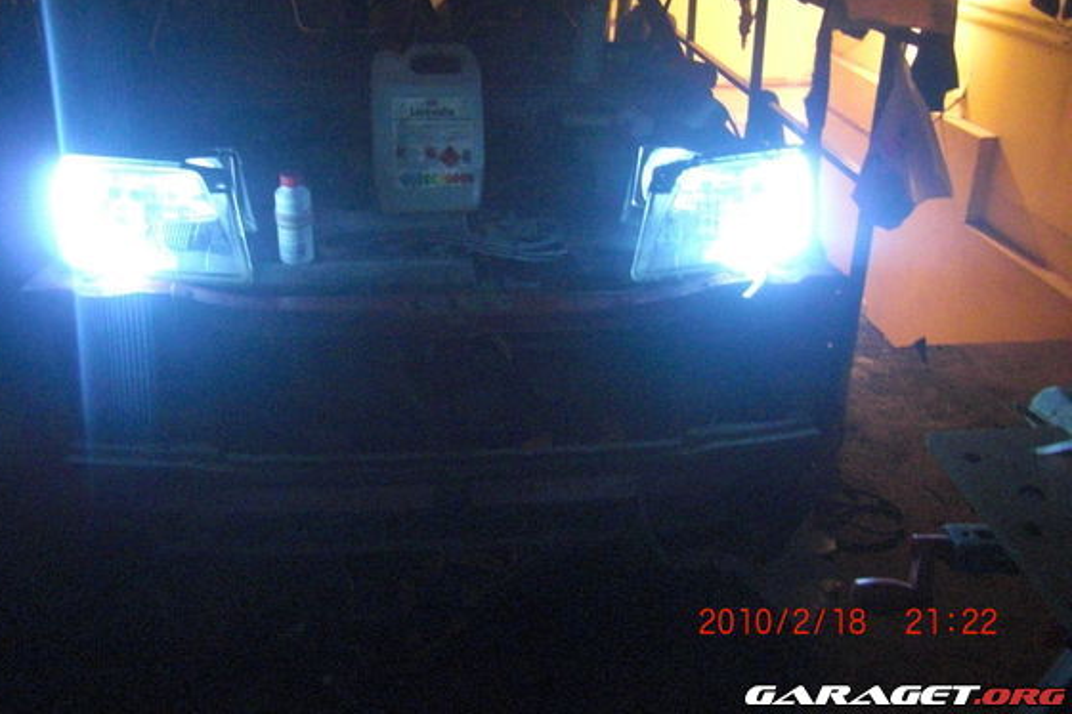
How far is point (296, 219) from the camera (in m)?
1.619
